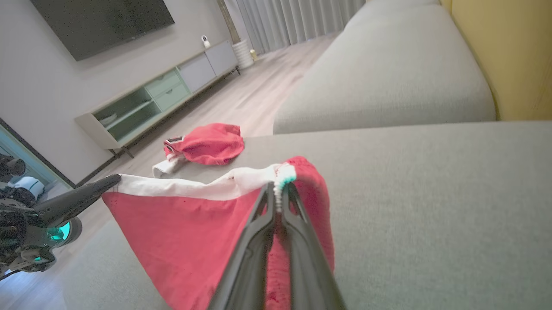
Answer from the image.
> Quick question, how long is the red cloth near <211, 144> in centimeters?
approx. 18.0 centimeters
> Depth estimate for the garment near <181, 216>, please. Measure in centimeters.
approx. 22.9 centimeters
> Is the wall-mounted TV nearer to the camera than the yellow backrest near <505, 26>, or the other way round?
the yellow backrest
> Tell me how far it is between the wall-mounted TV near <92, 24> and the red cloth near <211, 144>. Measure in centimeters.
approx. 243.3 centimeters
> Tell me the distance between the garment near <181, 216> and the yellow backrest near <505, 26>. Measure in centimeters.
approx. 69.0 centimeters
